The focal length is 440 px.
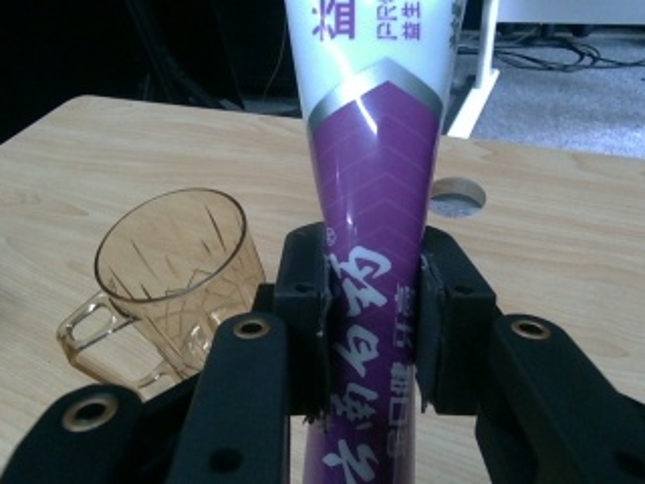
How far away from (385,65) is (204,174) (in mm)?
380

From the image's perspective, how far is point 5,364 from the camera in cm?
30.5

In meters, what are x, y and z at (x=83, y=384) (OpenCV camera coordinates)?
(-0.155, 0.092, 0.283)

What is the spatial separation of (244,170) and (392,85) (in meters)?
0.364

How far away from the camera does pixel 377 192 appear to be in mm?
83

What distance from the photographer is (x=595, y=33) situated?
1.753 meters

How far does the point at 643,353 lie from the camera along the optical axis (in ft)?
0.796

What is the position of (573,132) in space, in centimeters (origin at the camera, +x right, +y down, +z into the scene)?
(77.3, -33.8, 134.1)

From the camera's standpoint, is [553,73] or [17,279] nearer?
[17,279]

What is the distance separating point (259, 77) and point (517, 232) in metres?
1.663

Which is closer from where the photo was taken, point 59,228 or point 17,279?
point 17,279

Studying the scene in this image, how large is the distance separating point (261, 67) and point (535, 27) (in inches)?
43.50

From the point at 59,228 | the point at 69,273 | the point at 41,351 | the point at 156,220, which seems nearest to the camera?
the point at 156,220

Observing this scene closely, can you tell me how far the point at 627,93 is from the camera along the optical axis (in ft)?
4.725

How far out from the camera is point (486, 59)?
1.490 meters

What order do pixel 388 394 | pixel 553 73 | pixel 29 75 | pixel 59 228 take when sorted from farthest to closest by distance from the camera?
pixel 553 73 > pixel 29 75 > pixel 59 228 > pixel 388 394

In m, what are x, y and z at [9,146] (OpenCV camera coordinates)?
(-0.393, -0.120, 0.545)

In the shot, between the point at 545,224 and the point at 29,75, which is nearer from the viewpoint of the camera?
the point at 545,224

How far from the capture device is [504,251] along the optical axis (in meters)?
0.309

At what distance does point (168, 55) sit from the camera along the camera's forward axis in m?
1.407

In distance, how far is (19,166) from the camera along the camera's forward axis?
0.505m

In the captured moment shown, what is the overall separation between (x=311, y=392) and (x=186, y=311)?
135mm

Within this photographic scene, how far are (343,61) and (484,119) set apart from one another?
5.027 ft
